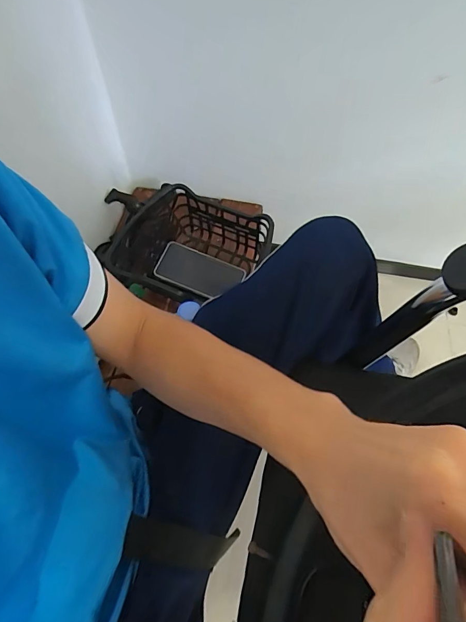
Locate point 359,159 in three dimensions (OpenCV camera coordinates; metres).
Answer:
(0.209, -0.251, 0.604)

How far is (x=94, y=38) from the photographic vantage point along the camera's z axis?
2.063 feet

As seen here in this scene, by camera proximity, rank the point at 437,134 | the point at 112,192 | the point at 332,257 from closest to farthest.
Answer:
the point at 332,257 → the point at 437,134 → the point at 112,192

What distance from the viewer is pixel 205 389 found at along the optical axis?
287 millimetres

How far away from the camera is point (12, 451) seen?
26.2cm

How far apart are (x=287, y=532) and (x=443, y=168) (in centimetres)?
58.5

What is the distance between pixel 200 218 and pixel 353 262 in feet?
1.246

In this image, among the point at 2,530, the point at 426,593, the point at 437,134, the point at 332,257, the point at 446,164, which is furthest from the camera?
the point at 446,164

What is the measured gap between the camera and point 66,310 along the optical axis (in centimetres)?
28.7

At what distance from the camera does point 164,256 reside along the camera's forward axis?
2.470 feet

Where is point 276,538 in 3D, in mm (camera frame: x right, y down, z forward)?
(40, 202, 355)

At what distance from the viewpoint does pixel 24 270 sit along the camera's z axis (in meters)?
0.248

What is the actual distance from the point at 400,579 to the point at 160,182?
848 mm

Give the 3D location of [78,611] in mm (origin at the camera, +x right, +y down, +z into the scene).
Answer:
(-120, 234, 324)

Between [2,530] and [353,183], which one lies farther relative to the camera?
[353,183]

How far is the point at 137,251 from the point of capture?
747 mm

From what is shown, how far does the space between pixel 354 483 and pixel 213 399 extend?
0.126 metres

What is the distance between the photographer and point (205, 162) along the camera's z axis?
755 mm

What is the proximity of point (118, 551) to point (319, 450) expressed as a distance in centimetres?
24.4

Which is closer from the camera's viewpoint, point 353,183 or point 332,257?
point 332,257

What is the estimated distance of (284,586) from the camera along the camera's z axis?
33.5 centimetres

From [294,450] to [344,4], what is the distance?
315mm

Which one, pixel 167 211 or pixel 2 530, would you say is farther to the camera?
pixel 167 211
